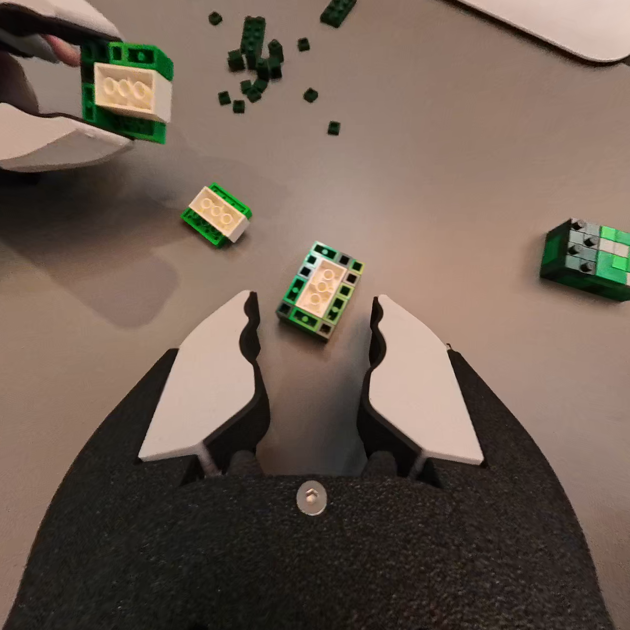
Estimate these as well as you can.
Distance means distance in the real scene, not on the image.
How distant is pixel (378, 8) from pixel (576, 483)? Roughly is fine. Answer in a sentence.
Pixel (378, 8) lies at a distance from pixel (576, 483) of about 35cm.
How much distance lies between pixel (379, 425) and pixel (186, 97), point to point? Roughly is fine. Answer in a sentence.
Between pixel (379, 425) and pixel (186, 97), the distance is 25cm.
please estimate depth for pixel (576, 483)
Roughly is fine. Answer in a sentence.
From where the picture was taken, pixel (576, 483) is about 14cm away.
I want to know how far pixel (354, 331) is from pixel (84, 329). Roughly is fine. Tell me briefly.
Straight-line distance, pixel (354, 331) to pixel (84, 329): 16cm.
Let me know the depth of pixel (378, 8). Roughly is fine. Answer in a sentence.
The range from the camera to pixel (378, 8) is 21cm.
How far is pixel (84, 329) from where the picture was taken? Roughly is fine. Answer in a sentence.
Along the camera's viewing axis, pixel (84, 329) is 16cm out.
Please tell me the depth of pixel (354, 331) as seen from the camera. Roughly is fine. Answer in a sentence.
From the viewpoint of this photo, pixel (354, 331) is 16cm away.
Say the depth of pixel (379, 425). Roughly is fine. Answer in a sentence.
From the look of it, pixel (379, 425) is 7cm from the camera.
